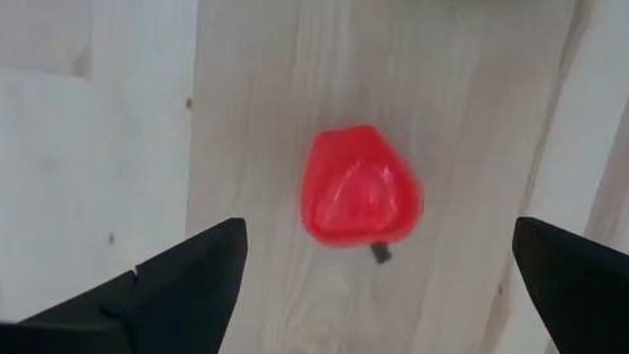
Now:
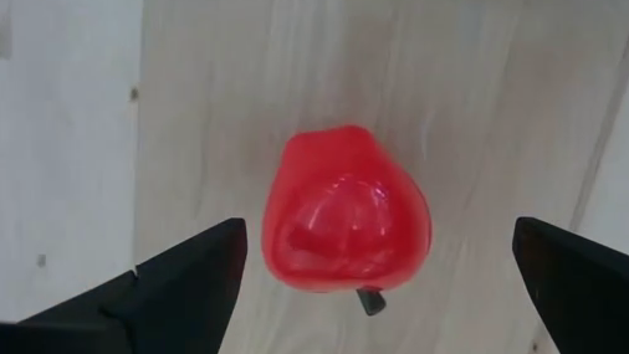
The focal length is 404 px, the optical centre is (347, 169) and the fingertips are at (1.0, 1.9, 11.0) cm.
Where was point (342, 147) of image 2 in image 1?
[357, 141]
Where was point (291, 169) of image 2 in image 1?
[319, 158]
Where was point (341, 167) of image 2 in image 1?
[357, 156]
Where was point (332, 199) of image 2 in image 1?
[352, 179]
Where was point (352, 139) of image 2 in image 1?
[364, 135]
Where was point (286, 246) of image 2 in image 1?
[320, 214]
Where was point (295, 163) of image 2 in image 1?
[321, 154]
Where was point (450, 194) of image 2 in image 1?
[434, 176]
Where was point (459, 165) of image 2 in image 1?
[440, 155]
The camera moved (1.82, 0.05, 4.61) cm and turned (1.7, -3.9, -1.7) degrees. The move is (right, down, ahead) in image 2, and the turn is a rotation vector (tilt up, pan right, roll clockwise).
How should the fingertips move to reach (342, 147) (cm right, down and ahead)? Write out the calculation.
In image 1: (357, 141)
Lens distortion: small
With the camera's turn undone = (357, 141) rotated by (-1.7, 3.9, 1.7) degrees = (385, 154)
Disparity in x = 385 - 342 = 43 px
Pixels from centre = 385 - 347 = 38 px
Depth = (focal length × move right - pixels from centre × move ahead) / disparity = (404 × 1.82 - 38 × 4.61) / 43 = (735.28 - 175.18) / 43 = 560.1 / 43 = 13.0 cm
Right of the camera = (x - centre x) × depth / focal length = (342 - 347) × 13.0 / 404 = -0.2 cm
Down from the camera = (y - centre y) × depth / focal length = (147 - 169) × 13.0 / 404 = -0.7 cm
Offset = (right, down, depth) - fingertips = (-0.2, -0.7, 13.0) - (1.0, 1.9, 11.0) = (-1.2, -2.6, 2.0) cm
Between the fingers? no
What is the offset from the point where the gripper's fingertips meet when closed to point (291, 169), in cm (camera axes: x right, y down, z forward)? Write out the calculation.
In image 1: (319, 158)
Lens distortion: small
With the camera's turn undone = (319, 158) rotated by (-1.7, 3.9, 1.7) degrees = (347, 170)
Disparity in x = 347 - 291 = 56 px
Pixels from centre = 347 - 347 = 0 px
Depth = (focal length × move right - pixels from centre × move ahead) / disparity = (404 × 1.82 - 0 × 4.61) / 56 = (735.28 - 0) / 56 = 735.28 / 56 = 13.1 cm
Right of the camera = (x - centre x) × depth / focal length = (291 - 347) × 13.1 / 404 = -1.8 cm
Down from the camera = (y - centre y) × depth / focal length = (169 - 169) × 13.1 / 404 = 0.0 cm
Offset = (right, down, depth) - fingertips = (-1.8, 0.0, 13.1) - (1.0, 1.9, 11.0) = (-2.8, -1.9, 2.1) cm
Between the fingers? no
